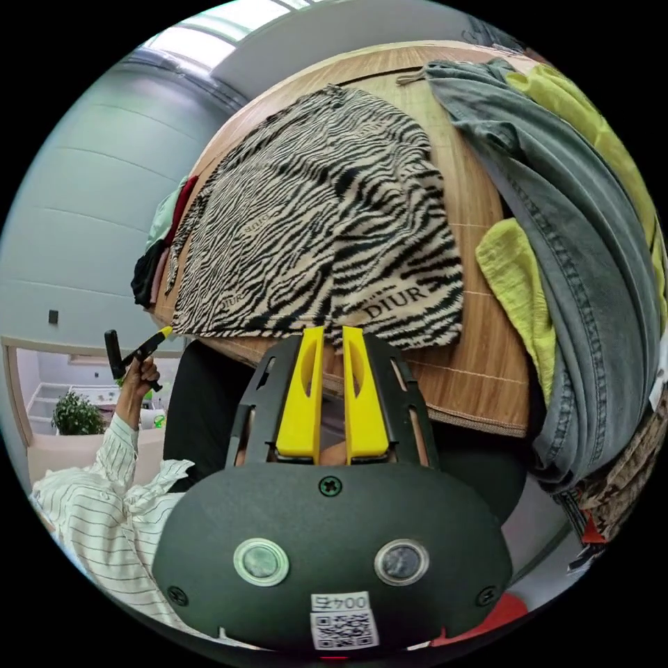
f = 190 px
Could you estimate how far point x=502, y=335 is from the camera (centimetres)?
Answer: 12.5 cm
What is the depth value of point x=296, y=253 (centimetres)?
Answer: 22.5 cm
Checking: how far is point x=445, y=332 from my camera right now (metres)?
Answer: 0.138 m
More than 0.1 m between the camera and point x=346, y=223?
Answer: Yes
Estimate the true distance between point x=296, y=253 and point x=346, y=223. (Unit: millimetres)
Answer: 75 mm
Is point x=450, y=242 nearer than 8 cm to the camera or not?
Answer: No
